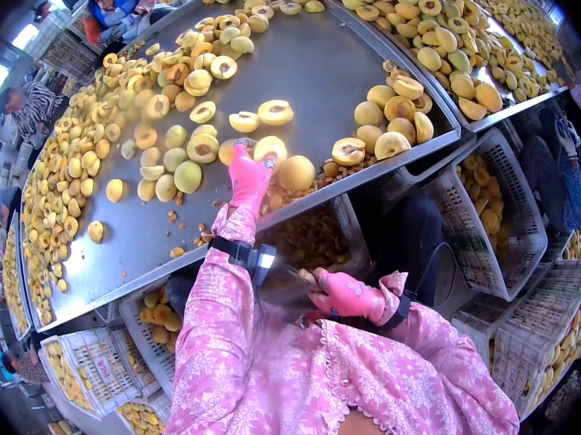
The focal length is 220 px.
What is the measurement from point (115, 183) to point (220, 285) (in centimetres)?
52.7

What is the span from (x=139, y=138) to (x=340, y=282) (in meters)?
0.623

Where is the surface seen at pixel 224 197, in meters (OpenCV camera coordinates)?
(-0.139, -0.043, 0.458)

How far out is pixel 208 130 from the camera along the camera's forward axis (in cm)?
47.0

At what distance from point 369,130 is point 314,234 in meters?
0.404

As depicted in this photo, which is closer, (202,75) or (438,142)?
(438,142)

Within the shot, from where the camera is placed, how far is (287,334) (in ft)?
1.233

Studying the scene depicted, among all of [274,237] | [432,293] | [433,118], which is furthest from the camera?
[274,237]

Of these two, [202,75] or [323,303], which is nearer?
[323,303]

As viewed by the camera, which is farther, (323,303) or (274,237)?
(274,237)

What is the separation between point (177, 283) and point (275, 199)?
264mm

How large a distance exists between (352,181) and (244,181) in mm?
182

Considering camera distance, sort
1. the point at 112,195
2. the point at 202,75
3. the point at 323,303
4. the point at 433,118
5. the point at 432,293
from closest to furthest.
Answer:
1. the point at 323,303
2. the point at 432,293
3. the point at 433,118
4. the point at 202,75
5. the point at 112,195

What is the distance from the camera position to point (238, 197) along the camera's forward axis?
345mm

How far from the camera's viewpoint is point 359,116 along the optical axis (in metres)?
0.418

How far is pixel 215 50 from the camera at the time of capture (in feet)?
1.703

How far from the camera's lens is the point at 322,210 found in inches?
30.91

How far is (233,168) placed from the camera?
0.362 metres

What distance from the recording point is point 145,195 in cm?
48.5

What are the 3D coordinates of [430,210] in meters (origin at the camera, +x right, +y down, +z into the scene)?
(0.253, -0.014, 0.348)

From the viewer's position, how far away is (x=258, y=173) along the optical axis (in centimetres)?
35.1

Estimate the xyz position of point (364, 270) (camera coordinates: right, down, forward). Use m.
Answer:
(0.176, 0.126, 0.500)

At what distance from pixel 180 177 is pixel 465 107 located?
68.1 centimetres
